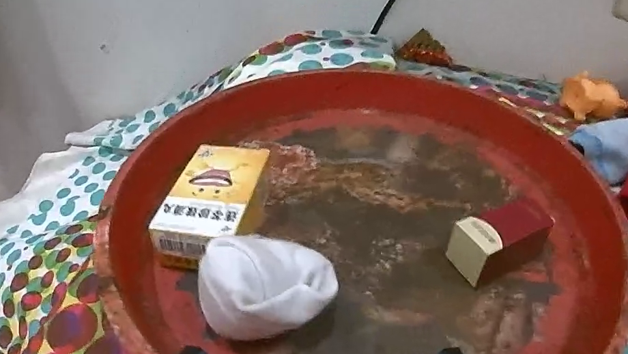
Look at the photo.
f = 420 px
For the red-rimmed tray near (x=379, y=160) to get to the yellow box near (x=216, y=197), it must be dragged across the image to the left.
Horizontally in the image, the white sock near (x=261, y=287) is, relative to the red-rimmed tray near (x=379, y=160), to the left.
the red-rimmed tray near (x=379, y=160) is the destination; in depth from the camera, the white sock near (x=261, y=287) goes farther
